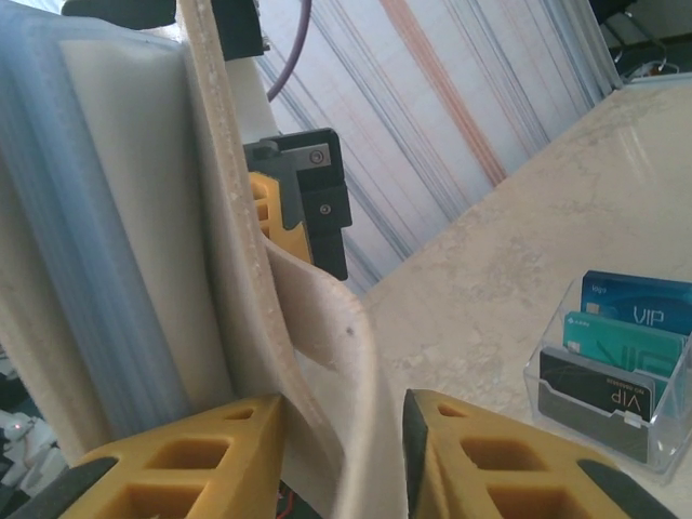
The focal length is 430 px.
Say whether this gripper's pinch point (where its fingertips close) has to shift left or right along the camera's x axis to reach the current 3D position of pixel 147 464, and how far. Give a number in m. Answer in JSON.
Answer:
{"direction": "left", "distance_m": 0.030}

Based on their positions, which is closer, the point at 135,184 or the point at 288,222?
the point at 135,184

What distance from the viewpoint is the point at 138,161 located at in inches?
2.67

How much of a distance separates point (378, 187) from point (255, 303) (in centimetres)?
70.2

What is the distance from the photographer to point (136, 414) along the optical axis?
0.247 ft

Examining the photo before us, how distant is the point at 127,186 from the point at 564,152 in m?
0.744

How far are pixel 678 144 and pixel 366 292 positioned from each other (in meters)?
0.520

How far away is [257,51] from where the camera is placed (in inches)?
6.09

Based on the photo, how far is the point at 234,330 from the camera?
8.6cm

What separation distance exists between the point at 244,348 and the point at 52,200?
1.66 inches

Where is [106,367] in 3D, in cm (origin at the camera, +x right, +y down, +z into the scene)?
(-4.0, 1.9, 7.2)

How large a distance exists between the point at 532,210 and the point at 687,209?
0.640 feet

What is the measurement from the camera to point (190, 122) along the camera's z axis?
0.080m

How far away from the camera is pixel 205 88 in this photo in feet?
0.233

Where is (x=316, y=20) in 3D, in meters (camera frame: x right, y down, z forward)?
(-0.042, -0.366, 0.653)

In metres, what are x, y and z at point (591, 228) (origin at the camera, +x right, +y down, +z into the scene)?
(0.299, -0.034, 0.510)

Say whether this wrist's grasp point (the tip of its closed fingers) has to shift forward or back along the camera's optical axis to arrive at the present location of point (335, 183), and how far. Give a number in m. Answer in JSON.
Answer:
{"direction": "forward", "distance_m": 0.095}

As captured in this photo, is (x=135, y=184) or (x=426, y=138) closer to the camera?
(x=135, y=184)

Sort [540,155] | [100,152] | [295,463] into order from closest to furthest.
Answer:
[100,152] < [295,463] < [540,155]

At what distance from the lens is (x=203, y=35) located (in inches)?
2.77

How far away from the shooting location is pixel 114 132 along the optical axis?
63mm

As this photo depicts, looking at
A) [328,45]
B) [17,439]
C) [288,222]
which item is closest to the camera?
[288,222]

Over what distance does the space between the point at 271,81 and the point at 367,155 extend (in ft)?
0.643

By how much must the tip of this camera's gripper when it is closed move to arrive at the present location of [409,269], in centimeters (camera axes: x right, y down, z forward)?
(10.9, -1.2, 61.8)

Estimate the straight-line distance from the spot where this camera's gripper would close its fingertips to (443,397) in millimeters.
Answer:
22

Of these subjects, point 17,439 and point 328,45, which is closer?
point 328,45

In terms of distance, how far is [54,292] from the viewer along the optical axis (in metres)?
0.066
